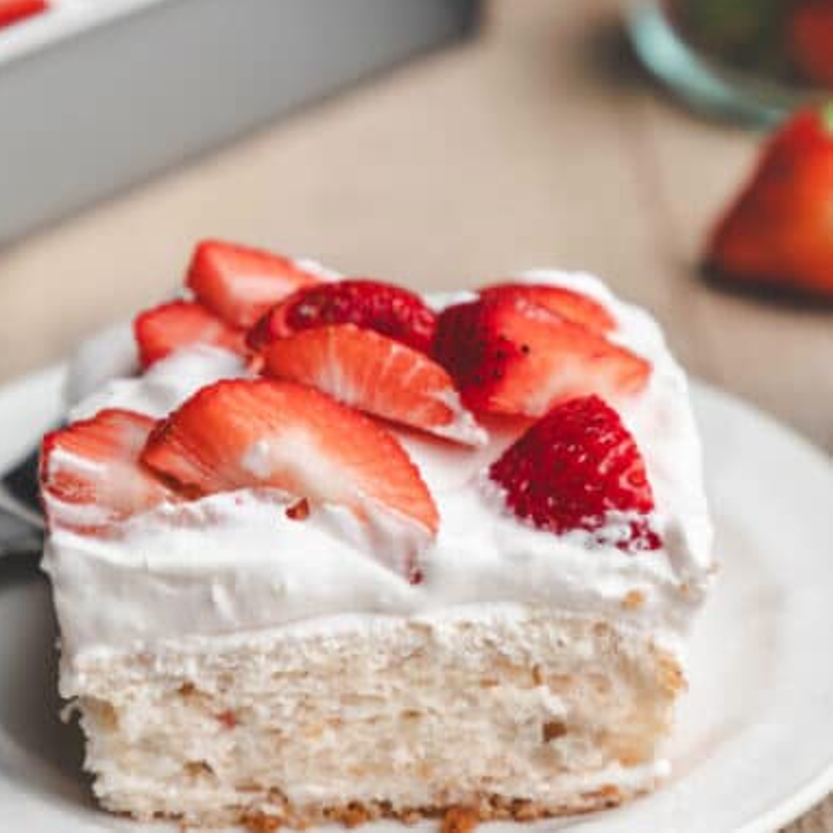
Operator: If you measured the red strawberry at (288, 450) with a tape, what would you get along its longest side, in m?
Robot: 0.030
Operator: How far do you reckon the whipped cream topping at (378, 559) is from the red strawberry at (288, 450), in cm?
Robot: 1.5
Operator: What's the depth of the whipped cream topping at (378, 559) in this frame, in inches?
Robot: 12.1
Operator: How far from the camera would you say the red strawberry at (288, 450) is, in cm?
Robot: 30.7
